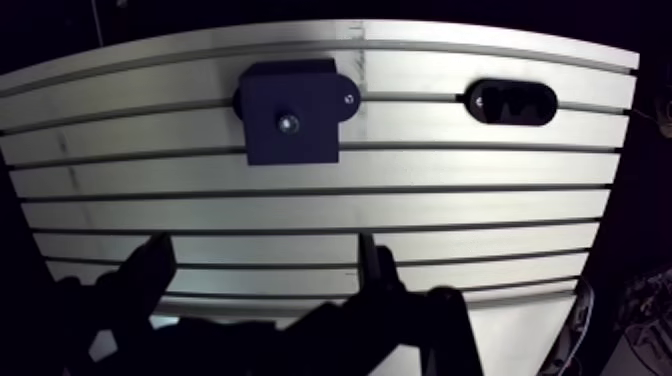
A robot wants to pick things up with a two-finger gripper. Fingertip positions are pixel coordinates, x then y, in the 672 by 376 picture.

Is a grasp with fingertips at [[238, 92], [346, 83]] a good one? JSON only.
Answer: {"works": true}

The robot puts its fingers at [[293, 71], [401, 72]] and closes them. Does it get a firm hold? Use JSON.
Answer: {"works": false, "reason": "finger_hits_object"}

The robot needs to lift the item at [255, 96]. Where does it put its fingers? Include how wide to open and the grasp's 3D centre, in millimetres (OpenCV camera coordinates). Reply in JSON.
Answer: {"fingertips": [[239, 114], [346, 109]], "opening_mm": 90, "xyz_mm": [-33, -72, 311]}

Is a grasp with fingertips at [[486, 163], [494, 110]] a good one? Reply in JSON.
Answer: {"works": false, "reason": "finger_hits_object"}

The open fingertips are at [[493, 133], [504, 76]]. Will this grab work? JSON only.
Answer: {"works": true}

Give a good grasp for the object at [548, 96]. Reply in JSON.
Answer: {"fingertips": [[511, 131], [516, 76]]}

